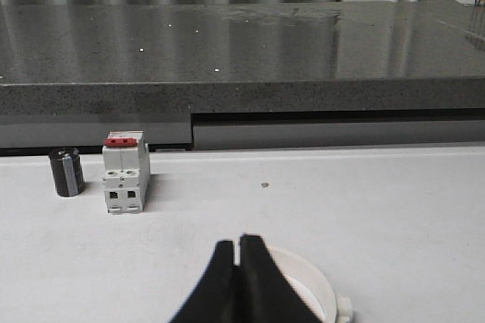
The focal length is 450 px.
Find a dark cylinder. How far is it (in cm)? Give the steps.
Pixel: (67, 172)
Edges: (62, 149), (71, 196)
Apparent span = sqrt((71 - 62)^2 + (196 - 149)^2) = 48 px
Physical span ≈ 5.1 cm
Distance from the camera = focal length * physical span / apparent span = 450 * 5.1 / 48 = 47.8 cm
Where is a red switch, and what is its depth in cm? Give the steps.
Pixel: (124, 173)
Edges: (126, 131), (126, 211)
Apparent span = 211 - 131 = 80 px
Physical span ≈ 8.2 cm
Distance from the camera = focal length * physical span / apparent span = 450 * 8.2 / 80 = 46.1 cm
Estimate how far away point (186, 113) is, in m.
0.575
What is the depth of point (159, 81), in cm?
54.3
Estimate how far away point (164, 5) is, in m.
1.055
